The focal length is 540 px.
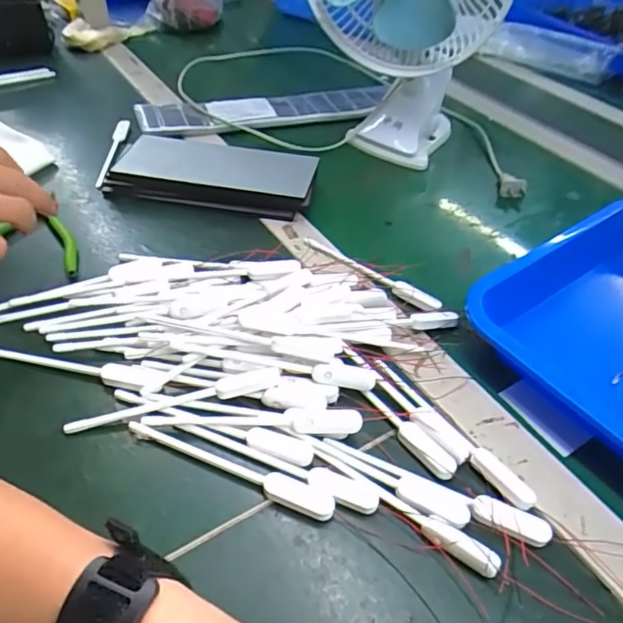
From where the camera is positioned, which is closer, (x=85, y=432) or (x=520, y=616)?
(x=520, y=616)

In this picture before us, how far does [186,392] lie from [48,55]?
0.66 m

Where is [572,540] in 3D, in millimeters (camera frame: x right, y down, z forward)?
(152, 133, 313)

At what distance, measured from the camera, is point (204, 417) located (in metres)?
0.36

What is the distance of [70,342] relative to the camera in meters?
0.40

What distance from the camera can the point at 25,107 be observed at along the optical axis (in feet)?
2.32

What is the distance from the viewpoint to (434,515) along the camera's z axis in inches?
12.60

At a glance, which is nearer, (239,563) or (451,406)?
(239,563)

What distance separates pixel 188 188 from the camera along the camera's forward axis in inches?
21.03

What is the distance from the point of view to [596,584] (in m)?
0.30

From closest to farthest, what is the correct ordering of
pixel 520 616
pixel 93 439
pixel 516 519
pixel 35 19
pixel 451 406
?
pixel 520 616
pixel 516 519
pixel 93 439
pixel 451 406
pixel 35 19

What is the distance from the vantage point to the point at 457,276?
0.52 meters

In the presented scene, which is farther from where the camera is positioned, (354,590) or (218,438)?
(218,438)

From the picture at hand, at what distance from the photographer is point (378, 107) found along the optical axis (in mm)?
679

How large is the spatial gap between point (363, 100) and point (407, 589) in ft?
1.98

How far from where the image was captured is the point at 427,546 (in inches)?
12.34

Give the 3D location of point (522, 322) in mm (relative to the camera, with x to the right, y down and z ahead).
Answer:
(176, 9, 448)

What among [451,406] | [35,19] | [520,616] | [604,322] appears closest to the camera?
[520,616]

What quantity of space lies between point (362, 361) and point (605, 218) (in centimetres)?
28.5

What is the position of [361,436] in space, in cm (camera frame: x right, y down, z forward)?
(3.4, 8.5, 36.6)

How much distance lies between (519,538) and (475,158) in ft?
1.54

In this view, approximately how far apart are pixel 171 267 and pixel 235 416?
0.16 meters

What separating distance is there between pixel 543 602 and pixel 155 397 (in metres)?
0.27
